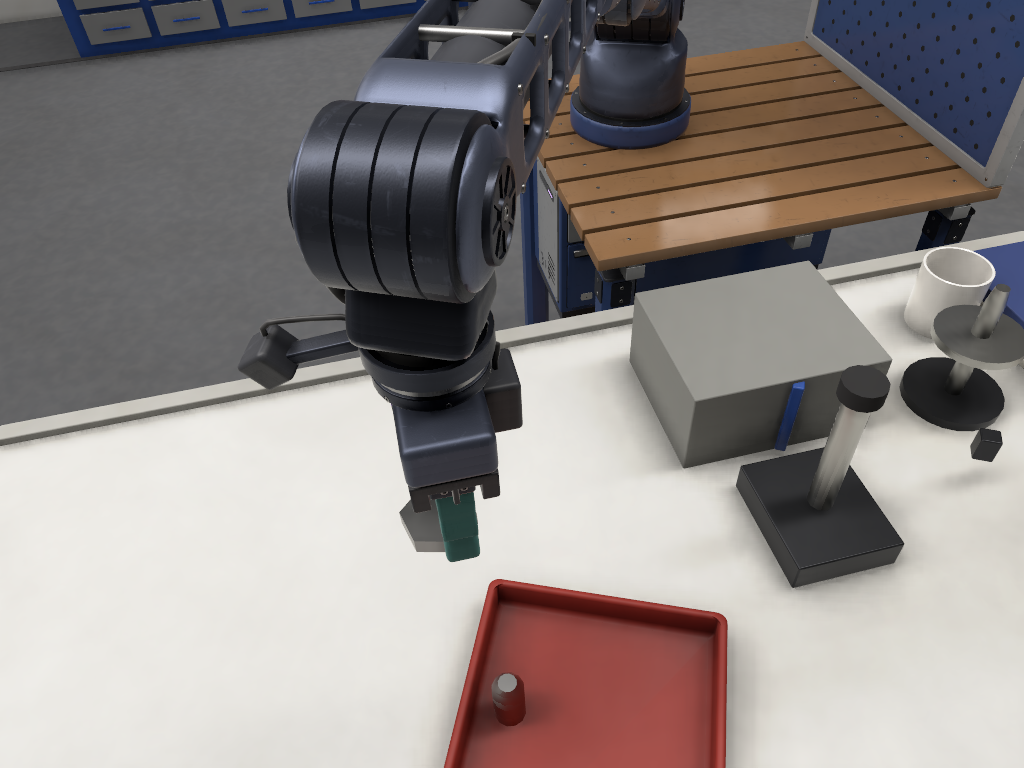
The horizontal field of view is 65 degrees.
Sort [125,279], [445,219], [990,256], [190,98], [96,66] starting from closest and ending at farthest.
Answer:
[445,219] < [990,256] < [125,279] < [190,98] < [96,66]

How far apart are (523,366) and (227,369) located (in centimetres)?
143.2

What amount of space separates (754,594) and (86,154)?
3.16m

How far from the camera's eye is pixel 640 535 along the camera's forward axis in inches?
32.58

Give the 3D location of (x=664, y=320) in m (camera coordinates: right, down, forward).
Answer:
(0.170, -0.071, 0.895)

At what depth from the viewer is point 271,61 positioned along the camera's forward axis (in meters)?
3.62

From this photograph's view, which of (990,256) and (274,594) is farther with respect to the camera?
(990,256)

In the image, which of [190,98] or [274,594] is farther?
[190,98]

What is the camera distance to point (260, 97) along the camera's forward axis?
3.37 metres

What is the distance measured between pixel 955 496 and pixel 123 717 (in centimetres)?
84.2

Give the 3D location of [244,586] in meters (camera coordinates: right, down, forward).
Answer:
(-0.268, 0.203, 0.805)

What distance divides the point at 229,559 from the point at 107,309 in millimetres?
1875

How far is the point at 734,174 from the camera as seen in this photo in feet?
4.04

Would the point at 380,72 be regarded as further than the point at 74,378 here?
No

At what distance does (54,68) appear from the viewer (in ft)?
12.02

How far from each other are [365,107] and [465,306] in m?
0.09

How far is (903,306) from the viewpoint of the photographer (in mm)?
1060

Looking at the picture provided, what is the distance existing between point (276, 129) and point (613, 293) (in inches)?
96.08

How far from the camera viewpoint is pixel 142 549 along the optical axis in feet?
2.76

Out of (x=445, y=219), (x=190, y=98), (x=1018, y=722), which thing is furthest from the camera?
(x=190, y=98)

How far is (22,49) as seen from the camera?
12.582 feet

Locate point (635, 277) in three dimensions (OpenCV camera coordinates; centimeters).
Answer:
(17.4, -15.0, 113.0)

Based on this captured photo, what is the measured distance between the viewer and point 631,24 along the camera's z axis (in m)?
1.19
